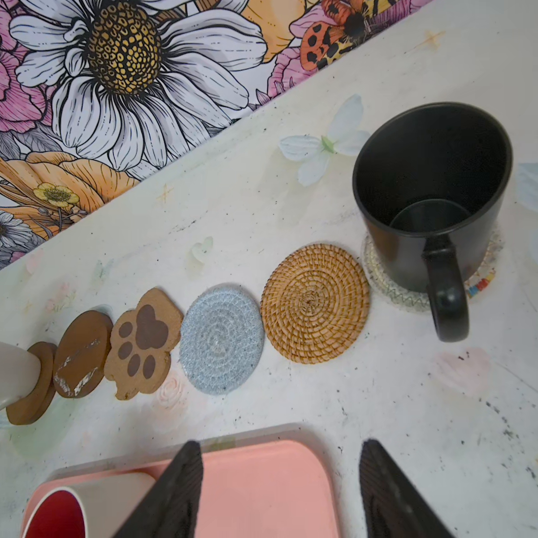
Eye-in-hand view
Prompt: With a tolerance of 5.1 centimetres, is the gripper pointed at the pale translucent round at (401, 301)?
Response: nope

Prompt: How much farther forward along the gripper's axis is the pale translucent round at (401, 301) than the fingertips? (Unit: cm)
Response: 15.2 centimetres

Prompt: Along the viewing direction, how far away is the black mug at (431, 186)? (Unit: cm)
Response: 23.1 centimetres

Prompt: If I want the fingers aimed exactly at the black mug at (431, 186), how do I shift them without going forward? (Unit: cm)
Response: right: 11.9 centimetres / up: 4.6 centimetres

